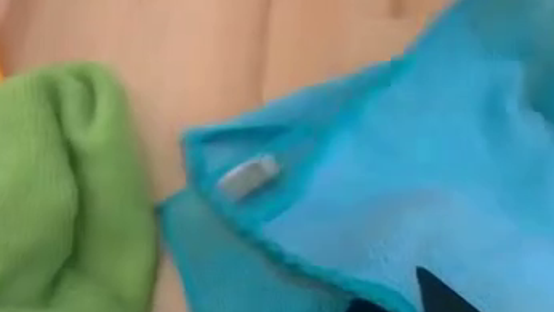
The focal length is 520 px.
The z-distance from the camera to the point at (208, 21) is 30.5 centimeters.
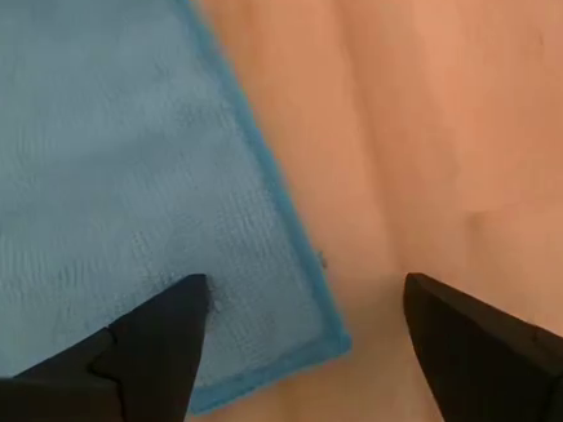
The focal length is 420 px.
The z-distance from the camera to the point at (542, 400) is 6.1 centimeters.
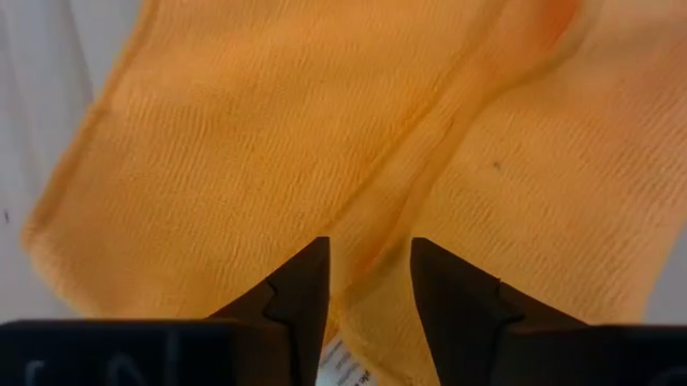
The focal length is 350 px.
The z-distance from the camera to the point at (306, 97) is 12.6 centimeters.
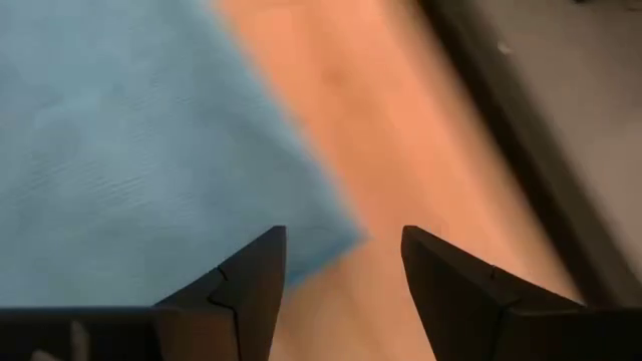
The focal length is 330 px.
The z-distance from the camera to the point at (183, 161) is 12.3 centimeters.
